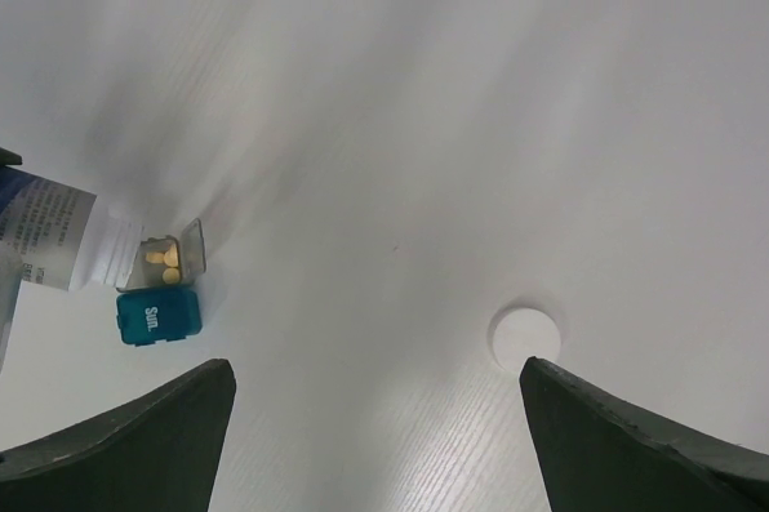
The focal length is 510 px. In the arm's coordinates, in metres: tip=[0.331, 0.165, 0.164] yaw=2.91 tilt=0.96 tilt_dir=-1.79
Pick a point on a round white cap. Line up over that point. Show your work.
Round white cap: at (528, 333)
Where the gripper would land: (385, 359)
Error right in the image ≈ 0.082 m
Error up in the image ≈ 0.014 m
Image right, in the arm's axes = (cos(yaw), sin(yaw)) = (cos(2.91), sin(2.91)) = (-0.973, 0.230)
Image up, in the arm's axes = (-sin(yaw), cos(yaw)) = (-0.230, -0.973)
Move = error right × image right + error up × image up = 0.082 × (-0.973, 0.230) + 0.014 × (-0.230, -0.973) = (-0.083, 0.005) m
Target = tip + move = (0.331, 0.165) + (-0.083, 0.005) = (0.248, 0.170) m
Distance to move = √((-0.083)² + 0.005²) = 0.083 m
Lined up before the move (within 0.02 m)? 0.083 ≥ 0.02, so no
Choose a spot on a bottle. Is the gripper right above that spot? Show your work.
Bottle: at (45, 232)
Where the gripper would land: (385, 359)
Error right in the image ≈ -0.150 m
Error up in the image ≈ 0.059 m
Image right, in the arm's axes = (cos(yaw), sin(yaw)) = (cos(2.91), sin(2.91)) = (-0.973, 0.230)
Image up, in the arm's axes = (-sin(yaw), cos(yaw)) = (-0.230, -0.973)
Move = error right × image right + error up × image up = -0.150 × (-0.973, 0.230) + 0.059 × (-0.230, -0.973) = (0.132, -0.092) m
Target = tip + move = (0.331, 0.165) + (0.132, -0.092) = (0.463, 0.073) m
Distance to move = √(0.132² + (-0.092)²) = 0.161 m
Lined up (within 0.02 m)? 0.161 ≥ 0.02, so no
